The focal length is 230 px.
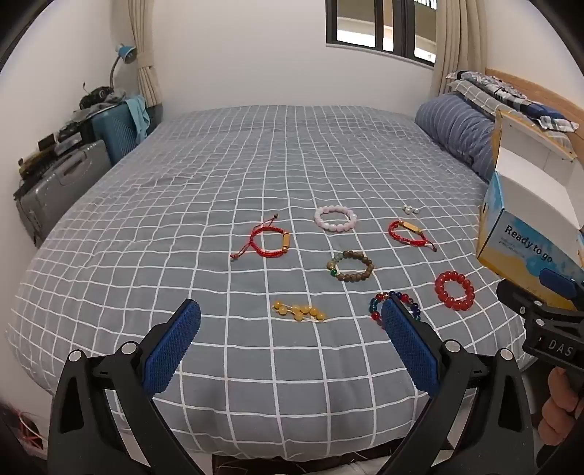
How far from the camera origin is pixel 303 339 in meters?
0.221

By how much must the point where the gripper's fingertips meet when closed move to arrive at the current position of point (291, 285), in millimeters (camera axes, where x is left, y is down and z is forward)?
(-1, 22, 147)

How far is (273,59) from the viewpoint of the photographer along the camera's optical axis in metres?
0.917

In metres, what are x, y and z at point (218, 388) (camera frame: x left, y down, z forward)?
(0.071, 0.146, 0.178)

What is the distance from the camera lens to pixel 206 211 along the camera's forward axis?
0.399m

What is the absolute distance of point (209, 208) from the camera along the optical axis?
1.341ft

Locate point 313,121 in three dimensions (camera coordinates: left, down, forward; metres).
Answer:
(-0.105, -0.551, 0.944)

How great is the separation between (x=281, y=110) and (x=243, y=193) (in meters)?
0.817

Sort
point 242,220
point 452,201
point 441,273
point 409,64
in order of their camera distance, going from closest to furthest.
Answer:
1. point 441,273
2. point 242,220
3. point 452,201
4. point 409,64

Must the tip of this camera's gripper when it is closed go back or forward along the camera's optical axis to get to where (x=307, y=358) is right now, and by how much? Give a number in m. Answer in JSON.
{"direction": "forward", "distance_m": 0.074}

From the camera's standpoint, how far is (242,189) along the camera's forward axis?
465 mm

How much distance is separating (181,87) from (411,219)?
4.370 ft

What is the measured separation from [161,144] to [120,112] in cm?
31.0

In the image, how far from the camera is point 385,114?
1046 millimetres

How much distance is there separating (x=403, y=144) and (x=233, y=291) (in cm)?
91.2

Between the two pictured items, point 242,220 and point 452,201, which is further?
point 452,201

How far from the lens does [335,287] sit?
0.276m

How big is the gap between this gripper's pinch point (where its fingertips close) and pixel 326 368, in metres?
0.120

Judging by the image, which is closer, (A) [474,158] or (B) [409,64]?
(A) [474,158]

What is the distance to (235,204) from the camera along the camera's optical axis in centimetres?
41.4

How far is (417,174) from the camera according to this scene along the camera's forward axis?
581 mm

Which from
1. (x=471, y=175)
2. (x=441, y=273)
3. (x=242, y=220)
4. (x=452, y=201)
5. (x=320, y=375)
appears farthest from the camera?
(x=471, y=175)

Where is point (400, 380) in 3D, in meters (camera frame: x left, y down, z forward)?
(-0.113, 0.145, 0.179)

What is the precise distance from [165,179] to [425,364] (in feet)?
2.107

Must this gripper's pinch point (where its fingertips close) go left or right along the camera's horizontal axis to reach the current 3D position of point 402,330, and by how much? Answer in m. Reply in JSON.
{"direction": "right", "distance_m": 0.049}

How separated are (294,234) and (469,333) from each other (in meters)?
0.295
